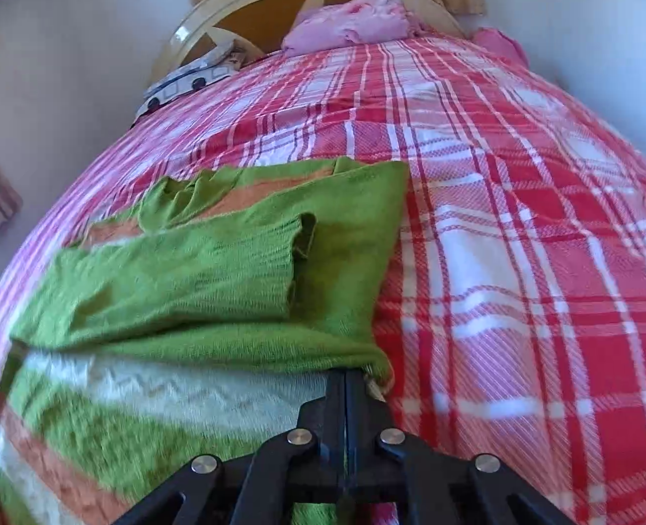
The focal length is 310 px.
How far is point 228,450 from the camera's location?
0.337ft

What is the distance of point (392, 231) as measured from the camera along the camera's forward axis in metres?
0.170

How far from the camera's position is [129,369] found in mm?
148

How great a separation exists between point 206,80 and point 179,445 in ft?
5.067

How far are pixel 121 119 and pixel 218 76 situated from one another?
107.4cm

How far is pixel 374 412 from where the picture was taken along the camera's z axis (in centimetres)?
8.3

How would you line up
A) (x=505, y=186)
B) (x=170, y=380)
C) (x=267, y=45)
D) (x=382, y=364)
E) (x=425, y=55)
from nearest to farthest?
(x=382, y=364)
(x=170, y=380)
(x=505, y=186)
(x=425, y=55)
(x=267, y=45)

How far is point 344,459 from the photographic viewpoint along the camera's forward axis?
6.6 centimetres

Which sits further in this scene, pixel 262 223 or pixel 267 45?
pixel 267 45

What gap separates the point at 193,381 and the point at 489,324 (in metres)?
0.141

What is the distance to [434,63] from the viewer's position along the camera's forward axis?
508mm

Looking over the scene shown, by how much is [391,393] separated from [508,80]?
537 millimetres

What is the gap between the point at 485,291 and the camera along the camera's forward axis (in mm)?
130

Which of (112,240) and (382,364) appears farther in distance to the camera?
(112,240)

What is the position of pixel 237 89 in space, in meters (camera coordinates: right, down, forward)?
(-0.246, -0.499, 0.748)

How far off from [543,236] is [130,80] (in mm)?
2329

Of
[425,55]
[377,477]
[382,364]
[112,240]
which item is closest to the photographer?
[377,477]

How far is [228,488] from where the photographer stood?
0.184 ft

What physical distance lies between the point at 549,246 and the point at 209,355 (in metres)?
0.190

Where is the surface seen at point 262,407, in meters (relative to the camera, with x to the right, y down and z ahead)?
(-0.026, 0.060, 0.116)

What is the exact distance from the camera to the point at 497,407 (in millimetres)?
89

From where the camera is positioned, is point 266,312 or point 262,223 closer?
point 266,312

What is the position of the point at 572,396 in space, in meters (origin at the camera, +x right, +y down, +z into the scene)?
(0.098, 0.050, 0.082)
